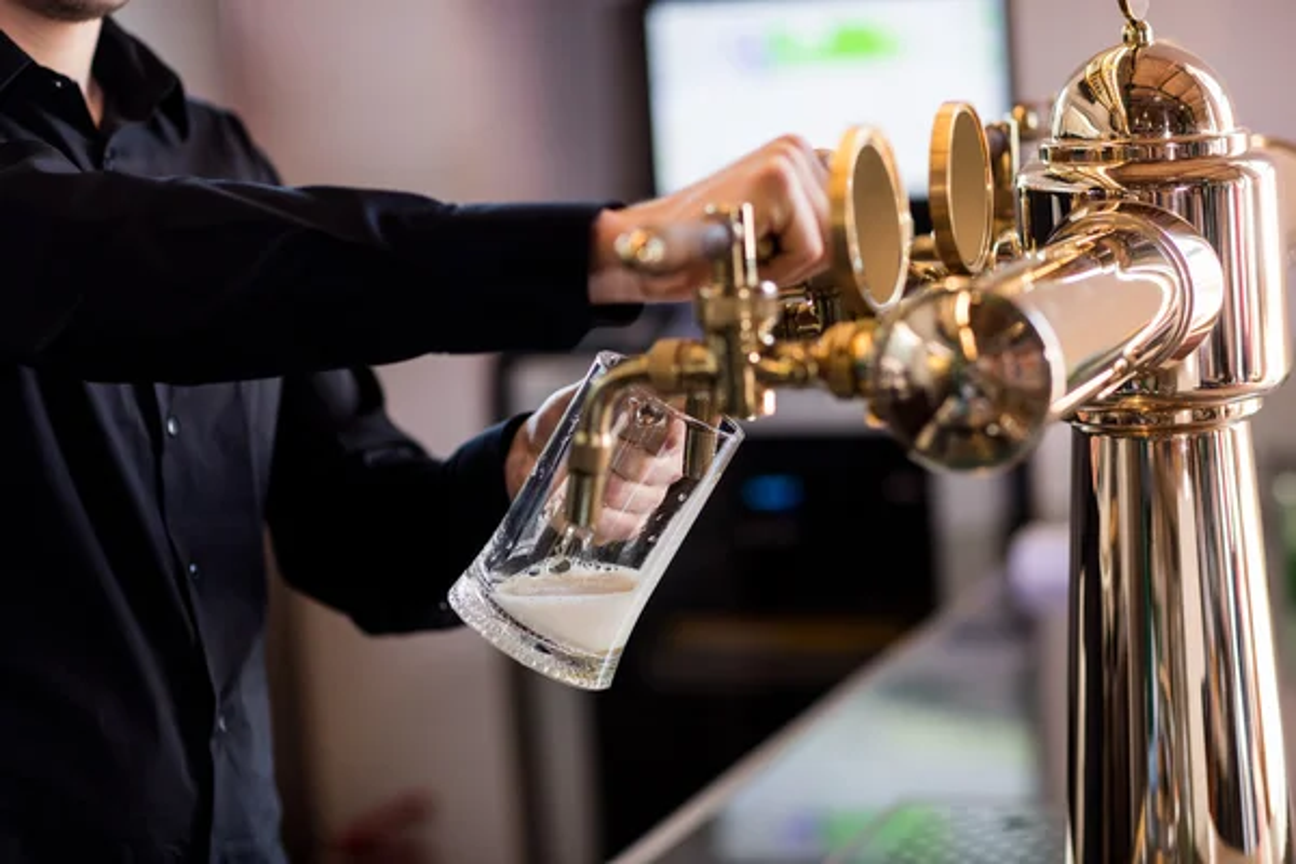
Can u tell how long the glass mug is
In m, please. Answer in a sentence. A ruler laid along the glass mug would read about 0.16 m.
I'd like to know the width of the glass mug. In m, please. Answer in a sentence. For the glass mug, the width is 0.09 m.
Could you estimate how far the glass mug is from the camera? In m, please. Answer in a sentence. The picture puts the glass mug at a depth of 1.46 m.
